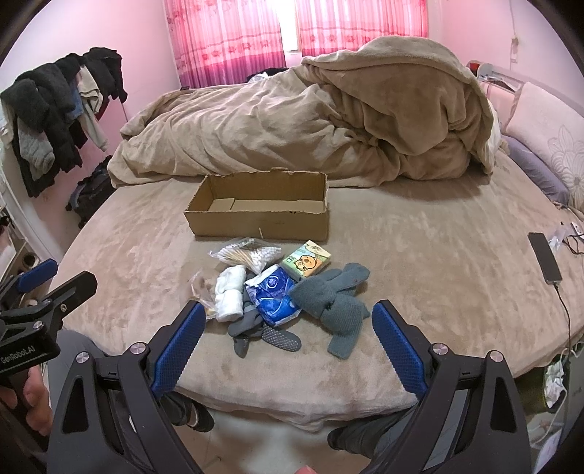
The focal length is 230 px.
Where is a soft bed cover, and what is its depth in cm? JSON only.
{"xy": [420, 255], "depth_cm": 34.7}
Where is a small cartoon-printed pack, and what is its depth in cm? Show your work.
Position in the image: (307, 259)
Edge pixels: (288, 274), (323, 248)
Size in pixels = √((323 - 288)² + (274 - 248)²) = 44 px
Actual size ≈ 6.8 cm
Distance from the camera = focal length × actual size / size in pixels = 230 × 6.8 / 44 = 35.5 cm
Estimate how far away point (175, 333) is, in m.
0.084
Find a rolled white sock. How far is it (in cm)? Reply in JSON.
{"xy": [230, 292], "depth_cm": 29.0}
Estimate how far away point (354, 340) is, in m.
0.265
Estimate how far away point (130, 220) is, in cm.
49.8
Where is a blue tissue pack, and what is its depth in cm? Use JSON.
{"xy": [272, 295], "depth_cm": 28.7}
